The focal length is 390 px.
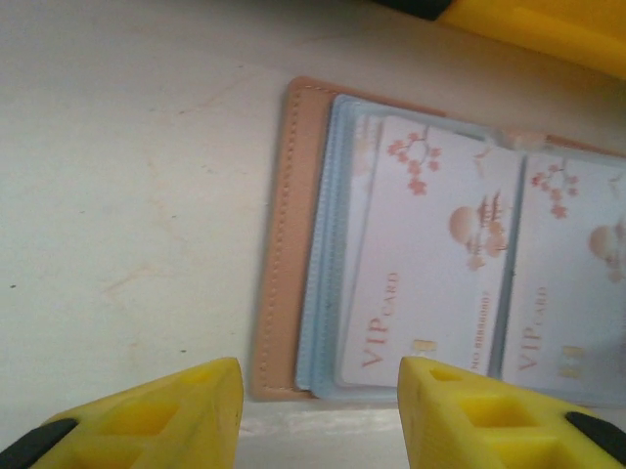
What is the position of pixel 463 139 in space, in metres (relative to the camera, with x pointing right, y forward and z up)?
(0.052, 0.133, 0.033)

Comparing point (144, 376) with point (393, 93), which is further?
point (393, 93)

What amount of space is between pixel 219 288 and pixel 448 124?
9.5cm

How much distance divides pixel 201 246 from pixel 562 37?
0.423ft

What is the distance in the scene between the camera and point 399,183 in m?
0.126

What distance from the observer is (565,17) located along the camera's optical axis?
0.373 ft

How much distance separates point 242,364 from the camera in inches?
4.87

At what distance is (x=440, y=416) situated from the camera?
0.211 feet

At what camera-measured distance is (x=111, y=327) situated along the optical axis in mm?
114

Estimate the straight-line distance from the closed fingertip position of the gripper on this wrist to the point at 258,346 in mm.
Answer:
36

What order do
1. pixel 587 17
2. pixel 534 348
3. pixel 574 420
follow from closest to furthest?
pixel 574 420 < pixel 587 17 < pixel 534 348

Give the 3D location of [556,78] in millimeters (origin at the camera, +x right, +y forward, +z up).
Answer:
(100, 157, 64)

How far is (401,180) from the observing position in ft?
0.414

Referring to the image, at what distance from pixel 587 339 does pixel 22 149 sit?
20.3 centimetres

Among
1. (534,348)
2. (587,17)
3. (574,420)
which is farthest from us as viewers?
(534,348)

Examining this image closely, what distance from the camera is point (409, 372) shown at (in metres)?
0.083

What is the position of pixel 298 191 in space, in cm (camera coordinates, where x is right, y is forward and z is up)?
(-0.5, 12.8, 1.4)

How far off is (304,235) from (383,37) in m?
0.077

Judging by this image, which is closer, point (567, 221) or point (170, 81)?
point (170, 81)

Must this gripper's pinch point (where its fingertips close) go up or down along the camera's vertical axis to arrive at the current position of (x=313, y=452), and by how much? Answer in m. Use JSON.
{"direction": "down", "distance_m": 0.039}

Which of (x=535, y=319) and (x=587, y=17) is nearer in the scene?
(x=587, y=17)

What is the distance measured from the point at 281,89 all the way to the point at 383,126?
36 mm

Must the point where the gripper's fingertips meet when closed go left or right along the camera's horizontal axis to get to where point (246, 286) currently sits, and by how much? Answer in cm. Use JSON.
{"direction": "left", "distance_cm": 2.3}

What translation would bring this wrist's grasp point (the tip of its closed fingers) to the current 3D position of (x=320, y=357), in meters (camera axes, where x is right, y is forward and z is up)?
(0.001, 0.030, -0.005)

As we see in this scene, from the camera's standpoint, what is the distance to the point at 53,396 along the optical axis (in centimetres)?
11.0

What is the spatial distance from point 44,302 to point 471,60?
167 mm

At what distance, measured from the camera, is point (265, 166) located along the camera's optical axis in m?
0.126
